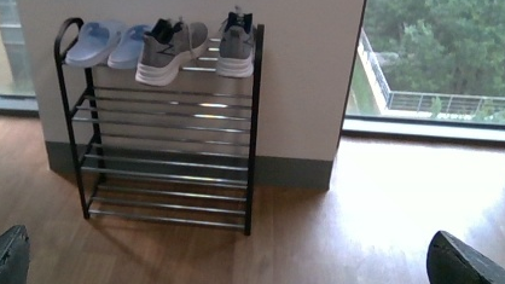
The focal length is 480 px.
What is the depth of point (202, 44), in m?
1.17
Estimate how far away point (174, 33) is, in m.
1.13
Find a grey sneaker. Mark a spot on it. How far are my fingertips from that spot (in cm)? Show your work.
Where the fingertips would meet: pixel (227, 243), depth ≈ 10.0 cm
Grey sneaker: pixel (172, 45), depth ≈ 111.6 cm
Forward = object depth - fingertip depth = 111.6 - 10.0 = 101.6 cm
Right of the fingertips ≈ -4.9 cm
Down from the fingertips ≈ -23.0 cm
Distance = √(forward² + right² + down²) = √(101.6² + (-4.9)² + (-23.0)²) = 104.3 cm
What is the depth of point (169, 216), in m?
1.34
